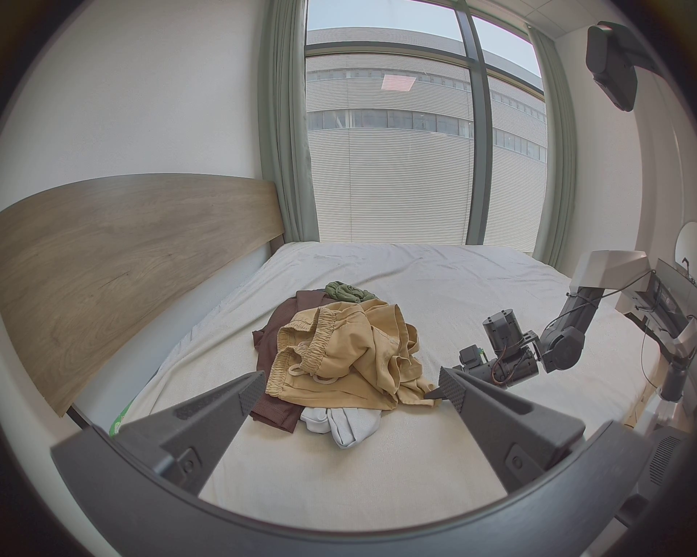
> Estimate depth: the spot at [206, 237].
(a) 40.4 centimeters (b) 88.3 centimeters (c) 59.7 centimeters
(c)
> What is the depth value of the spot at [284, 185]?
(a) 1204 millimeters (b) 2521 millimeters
(a)
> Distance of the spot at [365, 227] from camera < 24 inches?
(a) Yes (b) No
(b)
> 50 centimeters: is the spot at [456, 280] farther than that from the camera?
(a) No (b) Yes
(b)
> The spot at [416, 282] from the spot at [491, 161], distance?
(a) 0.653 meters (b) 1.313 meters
(b)
